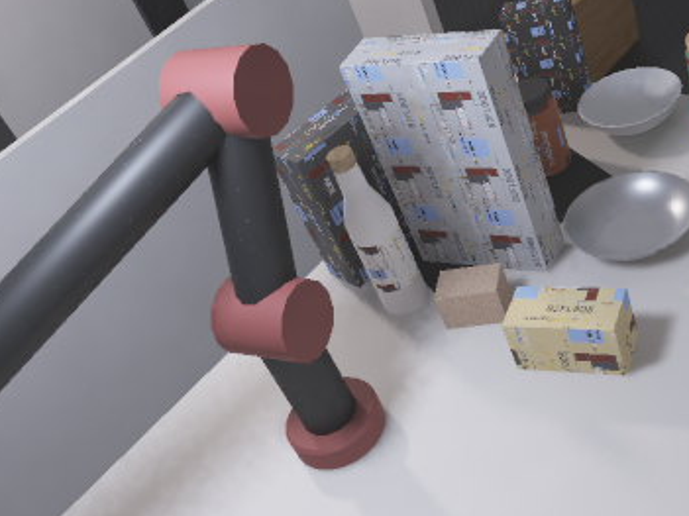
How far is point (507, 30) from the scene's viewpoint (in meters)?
1.328

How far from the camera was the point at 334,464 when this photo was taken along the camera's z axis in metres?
1.028

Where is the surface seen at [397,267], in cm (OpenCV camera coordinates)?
(6.4, 1.2, 114.8)

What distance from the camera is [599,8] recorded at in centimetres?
263.4

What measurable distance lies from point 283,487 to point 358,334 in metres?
0.231

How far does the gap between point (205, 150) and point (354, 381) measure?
0.345 meters

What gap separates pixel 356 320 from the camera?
3.991ft

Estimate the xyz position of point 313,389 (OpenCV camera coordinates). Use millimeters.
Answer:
(-33, 137, 992)

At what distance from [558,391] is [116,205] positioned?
492mm

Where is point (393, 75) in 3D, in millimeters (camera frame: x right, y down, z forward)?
(54, -200, 1047)

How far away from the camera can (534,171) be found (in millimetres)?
1094

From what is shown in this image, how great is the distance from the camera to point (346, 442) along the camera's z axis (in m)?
1.016

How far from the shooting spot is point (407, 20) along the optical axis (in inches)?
108.96

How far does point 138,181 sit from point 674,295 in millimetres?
590

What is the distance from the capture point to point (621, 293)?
3.198 feet

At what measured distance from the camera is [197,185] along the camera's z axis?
1596 mm
